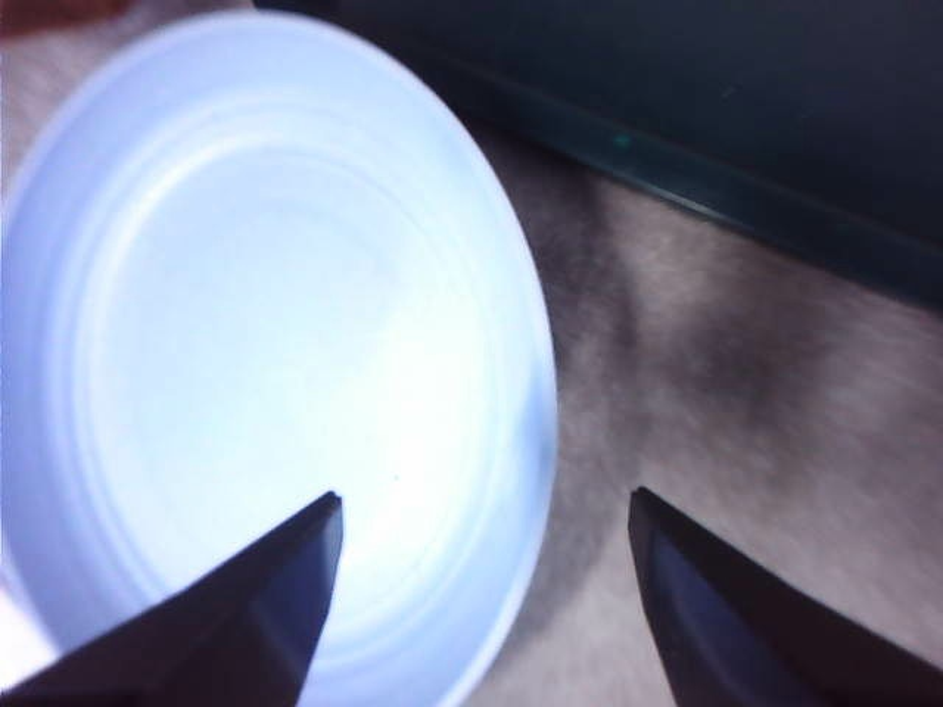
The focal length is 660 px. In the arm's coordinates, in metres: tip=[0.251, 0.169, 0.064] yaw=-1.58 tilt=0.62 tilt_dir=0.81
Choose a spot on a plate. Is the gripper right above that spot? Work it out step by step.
Plate: at (264, 295)
Where the gripper would land: (542, 490)
Error right in the image ≈ -0.088 m
Error up in the image ≈ 0.047 m
Image right, in the arm's axes = (cos(yaw), sin(yaw)) = (cos(-1.58), sin(-1.58)) = (-0.009, -1.000)
Image up, in the arm's axes = (-sin(yaw), cos(yaw)) = (1.000, -0.009)
Move = error right × image right + error up × image up = -0.088 × (-0.009, -1.000) + 0.047 × (1.000, -0.009) = (0.048, 0.088) m
Goal = tip + move = (0.251, 0.169) + (0.048, 0.088) = (0.299, 0.257) m
Distance to move = √(0.048² + 0.088²) = 0.100 m
Lined up (within 0.02 m)? 0.100 ≥ 0.02, so no
